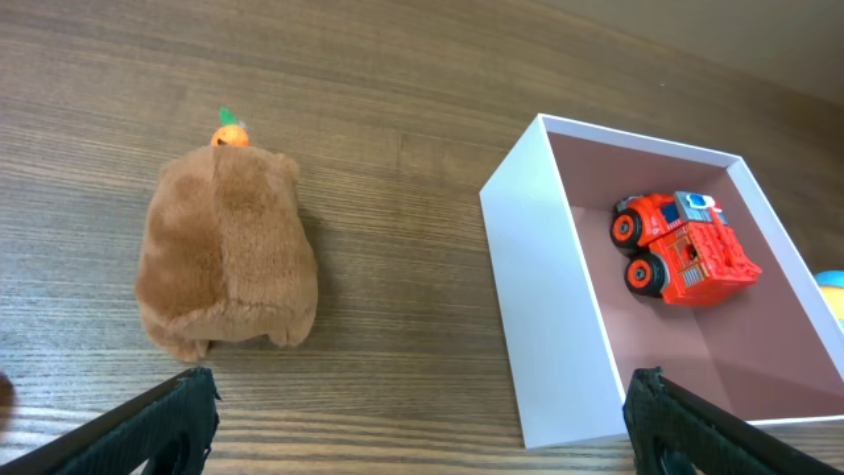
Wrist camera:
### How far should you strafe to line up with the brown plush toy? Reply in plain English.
Roughly 8.0 centimeters to the left for the brown plush toy.

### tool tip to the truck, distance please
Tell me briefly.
28.2 centimeters from the fingertips.

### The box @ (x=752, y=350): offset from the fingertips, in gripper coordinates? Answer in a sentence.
The hand-frame displacement from the fingertips to the box @ (x=752, y=350) is 23.8 centimeters to the right, 13.4 centimeters down and 16.8 centimeters forward.

